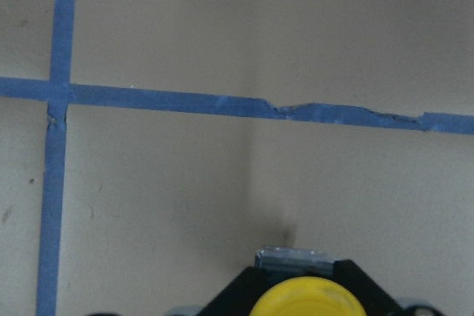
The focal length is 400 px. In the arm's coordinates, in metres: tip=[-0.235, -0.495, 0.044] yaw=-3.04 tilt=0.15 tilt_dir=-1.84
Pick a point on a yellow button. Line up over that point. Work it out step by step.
Yellow button: at (308, 310)
Going straight down, the gripper lands at: (297, 280)
Offset right in the picture ~ -0.002 m
Offset up in the picture ~ 0.004 m
Picture right, in the arm's axes = (cos(yaw), sin(yaw)) = (cos(-3.04), sin(-3.04)) = (-0.995, -0.101)
Picture up, in the arm's axes = (-sin(yaw), cos(yaw)) = (0.101, -0.995)
Move = offset right * picture right + offset up * picture up = -0.002 * (-0.995, -0.101) + 0.004 * (0.101, -0.995) = (0.002, -0.004) m
Goal = tip + move = (-0.235, -0.495) + (0.002, -0.004) = (-0.233, -0.499) m
Length of the move = sqrt(0.002**2 + (-0.004)**2) = 0.004 m
Lined up before the move (within 0.02 m)? 0.004 < 0.02, so yes
